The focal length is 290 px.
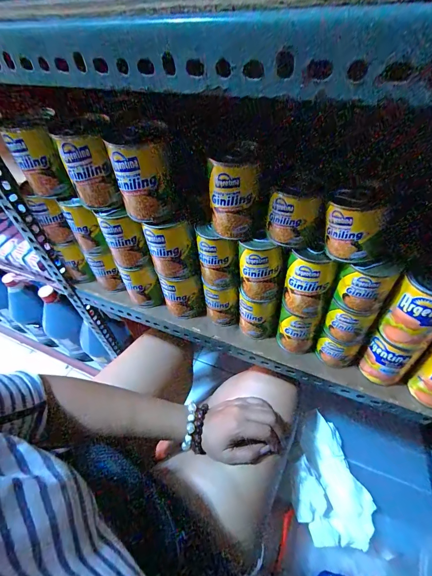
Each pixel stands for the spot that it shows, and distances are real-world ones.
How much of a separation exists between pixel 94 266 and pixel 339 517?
1.815 feet

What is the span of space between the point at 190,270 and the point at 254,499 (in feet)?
1.12

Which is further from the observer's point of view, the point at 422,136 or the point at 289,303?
the point at 289,303

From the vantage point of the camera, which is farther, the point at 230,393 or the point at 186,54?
the point at 230,393

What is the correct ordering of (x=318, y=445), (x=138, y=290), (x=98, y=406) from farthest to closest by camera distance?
(x=318, y=445) > (x=138, y=290) > (x=98, y=406)

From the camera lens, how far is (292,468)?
0.48 meters

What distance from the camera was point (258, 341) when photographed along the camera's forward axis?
419 mm

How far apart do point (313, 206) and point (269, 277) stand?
0.10m

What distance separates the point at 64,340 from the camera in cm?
85.4

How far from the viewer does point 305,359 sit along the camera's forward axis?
399mm

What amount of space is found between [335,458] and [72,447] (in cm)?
41.4

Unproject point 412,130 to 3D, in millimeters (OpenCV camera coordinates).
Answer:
(156, -125, 230)

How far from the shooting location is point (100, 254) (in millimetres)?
445

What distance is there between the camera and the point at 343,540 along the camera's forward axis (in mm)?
446

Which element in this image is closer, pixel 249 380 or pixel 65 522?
pixel 65 522

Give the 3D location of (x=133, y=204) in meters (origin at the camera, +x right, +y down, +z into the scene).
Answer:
(-0.092, -0.093, 0.324)

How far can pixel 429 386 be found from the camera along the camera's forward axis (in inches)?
12.70

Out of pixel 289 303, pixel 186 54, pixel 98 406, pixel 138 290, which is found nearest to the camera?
pixel 186 54

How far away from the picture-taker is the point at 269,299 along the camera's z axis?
35.9 centimetres

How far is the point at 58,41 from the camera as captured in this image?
8.35 inches

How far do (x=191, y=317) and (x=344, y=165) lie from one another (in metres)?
0.30

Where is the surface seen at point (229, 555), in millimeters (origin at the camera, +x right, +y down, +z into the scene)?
(17, 333, 361)

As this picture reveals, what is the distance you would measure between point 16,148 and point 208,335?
1.115 feet
